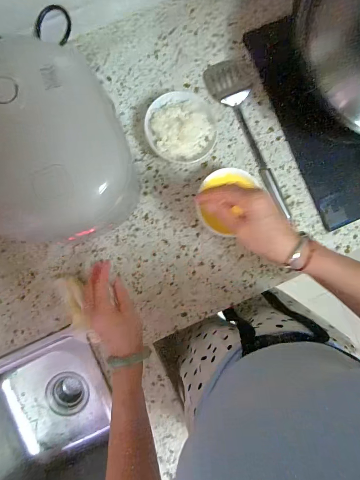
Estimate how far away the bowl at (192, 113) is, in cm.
55.3
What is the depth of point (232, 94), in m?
0.572
